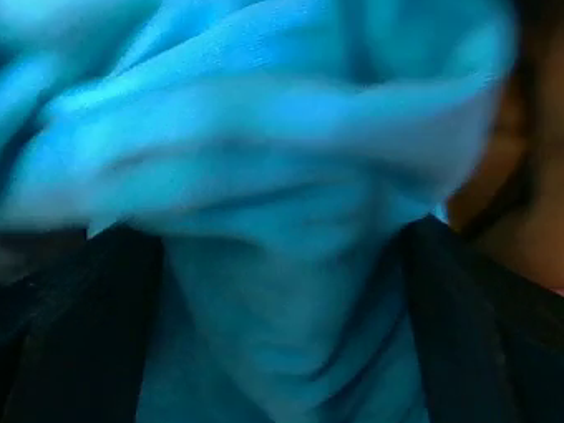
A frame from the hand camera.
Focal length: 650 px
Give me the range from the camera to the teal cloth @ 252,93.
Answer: 9 centimeters.
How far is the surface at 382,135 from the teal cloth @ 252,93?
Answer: 2 centimeters.
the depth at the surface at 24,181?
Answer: 10 centimeters.
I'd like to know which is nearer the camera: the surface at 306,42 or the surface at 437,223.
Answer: The surface at 306,42.
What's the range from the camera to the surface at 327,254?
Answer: 11 centimeters.
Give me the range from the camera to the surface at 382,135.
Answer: 9 centimeters.
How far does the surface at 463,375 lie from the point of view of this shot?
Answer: 10 centimeters.
